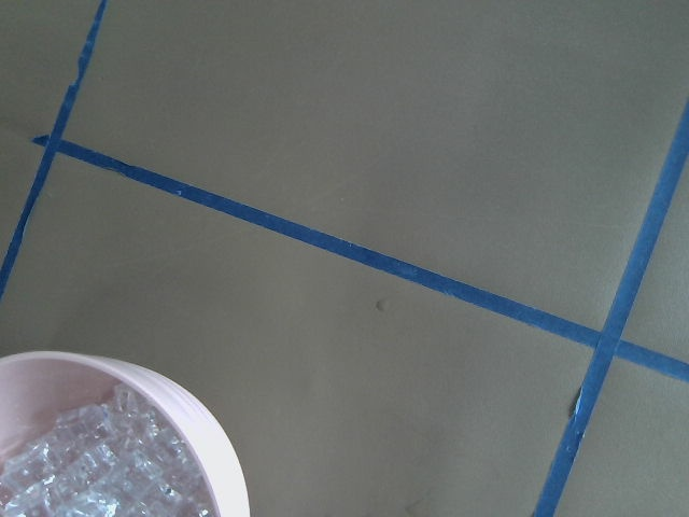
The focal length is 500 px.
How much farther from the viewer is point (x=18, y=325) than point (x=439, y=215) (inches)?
2.2 inches
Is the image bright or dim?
Somewhat dim
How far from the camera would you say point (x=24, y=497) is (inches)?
11.3 inches
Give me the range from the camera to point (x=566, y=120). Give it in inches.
11.8 inches
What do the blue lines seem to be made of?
Adhesive tape
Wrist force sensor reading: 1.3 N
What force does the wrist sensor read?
1.3 N
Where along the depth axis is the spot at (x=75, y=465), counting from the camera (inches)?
11.3 inches
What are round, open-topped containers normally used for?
Holding things
